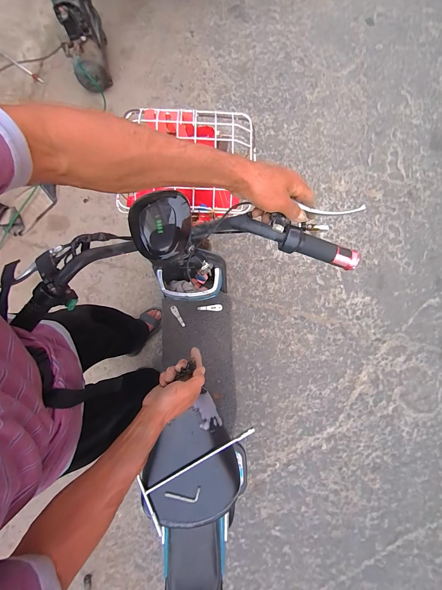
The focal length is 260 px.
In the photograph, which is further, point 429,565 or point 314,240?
point 429,565

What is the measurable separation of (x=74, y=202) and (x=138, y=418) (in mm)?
1492

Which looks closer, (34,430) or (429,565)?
(34,430)

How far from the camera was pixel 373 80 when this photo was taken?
1673 millimetres

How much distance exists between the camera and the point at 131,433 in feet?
1.363

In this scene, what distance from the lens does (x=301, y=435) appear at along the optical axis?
4.077 ft

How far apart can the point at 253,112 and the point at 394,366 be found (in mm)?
1661

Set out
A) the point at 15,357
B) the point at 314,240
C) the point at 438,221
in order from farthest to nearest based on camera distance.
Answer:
the point at 438,221, the point at 314,240, the point at 15,357

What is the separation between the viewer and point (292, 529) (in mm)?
1168

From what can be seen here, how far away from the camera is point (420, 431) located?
1.259 m

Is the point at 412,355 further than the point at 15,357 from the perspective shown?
Yes

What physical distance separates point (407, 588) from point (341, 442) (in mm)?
629

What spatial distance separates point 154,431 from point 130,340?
868 mm

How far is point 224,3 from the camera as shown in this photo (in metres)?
1.828

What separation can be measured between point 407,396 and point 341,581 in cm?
86.1

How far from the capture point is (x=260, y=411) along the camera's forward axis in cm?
127.8

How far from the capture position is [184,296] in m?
0.862

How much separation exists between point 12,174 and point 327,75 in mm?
2065

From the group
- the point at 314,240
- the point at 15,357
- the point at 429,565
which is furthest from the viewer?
the point at 429,565

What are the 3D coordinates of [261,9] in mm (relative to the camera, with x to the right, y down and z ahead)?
(267, -1878, 1719)

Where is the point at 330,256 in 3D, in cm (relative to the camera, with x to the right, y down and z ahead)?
(18.0, -6.3, 43.0)

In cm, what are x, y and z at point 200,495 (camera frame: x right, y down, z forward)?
(-4.7, 45.2, 59.0)

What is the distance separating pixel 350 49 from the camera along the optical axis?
1.672 m
